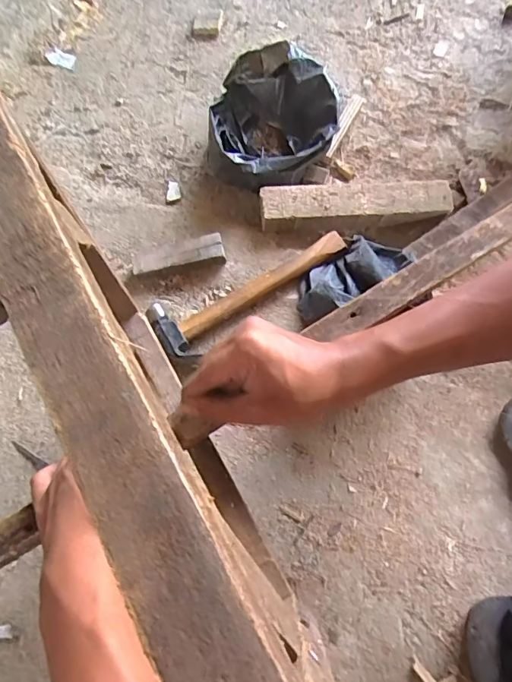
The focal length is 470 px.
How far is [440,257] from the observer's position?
433mm

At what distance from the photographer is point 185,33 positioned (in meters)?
0.751

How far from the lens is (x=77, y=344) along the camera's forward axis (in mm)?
161

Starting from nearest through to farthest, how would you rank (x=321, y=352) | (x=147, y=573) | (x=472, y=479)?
(x=147, y=573) → (x=321, y=352) → (x=472, y=479)

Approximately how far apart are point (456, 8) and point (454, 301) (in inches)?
26.40

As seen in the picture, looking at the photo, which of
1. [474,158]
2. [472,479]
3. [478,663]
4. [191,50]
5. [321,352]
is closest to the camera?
[321,352]

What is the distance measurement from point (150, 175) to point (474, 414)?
514 mm

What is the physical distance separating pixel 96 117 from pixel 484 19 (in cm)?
61.9

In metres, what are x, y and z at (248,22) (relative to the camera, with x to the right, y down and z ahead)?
(-0.011, -0.507, 0.754)

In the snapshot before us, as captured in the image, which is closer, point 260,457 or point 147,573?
point 147,573

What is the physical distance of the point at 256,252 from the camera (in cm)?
59.5

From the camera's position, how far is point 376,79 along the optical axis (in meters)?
0.699

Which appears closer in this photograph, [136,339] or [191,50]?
[136,339]

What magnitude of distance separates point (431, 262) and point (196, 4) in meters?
0.654

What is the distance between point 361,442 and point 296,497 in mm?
90

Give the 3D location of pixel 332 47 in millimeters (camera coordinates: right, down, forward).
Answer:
(117, -451, 728)

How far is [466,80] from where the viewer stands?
0.700 m

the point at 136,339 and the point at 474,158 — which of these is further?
the point at 474,158

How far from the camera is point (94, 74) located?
28.80 inches

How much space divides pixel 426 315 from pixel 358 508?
235 mm

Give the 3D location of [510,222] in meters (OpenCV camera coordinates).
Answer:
(0.239, -0.111, 0.445)

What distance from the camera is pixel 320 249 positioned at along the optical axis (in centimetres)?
56.9

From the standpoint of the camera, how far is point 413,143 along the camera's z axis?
66.6 centimetres
